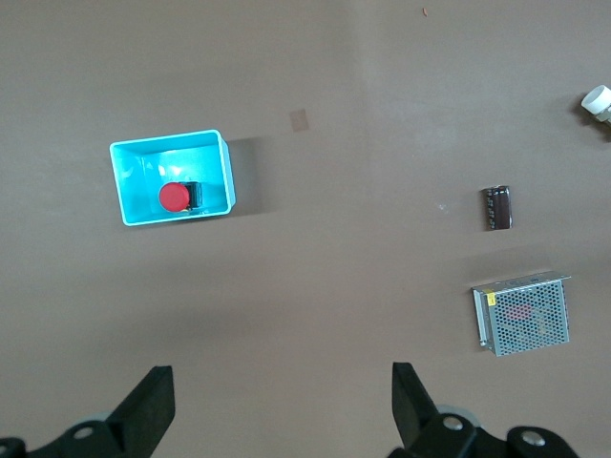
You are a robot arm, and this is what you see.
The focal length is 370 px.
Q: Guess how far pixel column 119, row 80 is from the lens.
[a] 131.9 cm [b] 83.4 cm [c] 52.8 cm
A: c
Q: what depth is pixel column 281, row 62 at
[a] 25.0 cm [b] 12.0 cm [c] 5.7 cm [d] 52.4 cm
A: d
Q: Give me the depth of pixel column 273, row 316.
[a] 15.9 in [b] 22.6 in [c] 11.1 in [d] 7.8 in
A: b
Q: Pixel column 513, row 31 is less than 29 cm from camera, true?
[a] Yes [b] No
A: b
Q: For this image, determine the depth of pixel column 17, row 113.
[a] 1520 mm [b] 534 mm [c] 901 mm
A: b
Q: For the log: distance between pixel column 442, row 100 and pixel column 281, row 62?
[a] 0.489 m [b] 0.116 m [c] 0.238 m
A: c
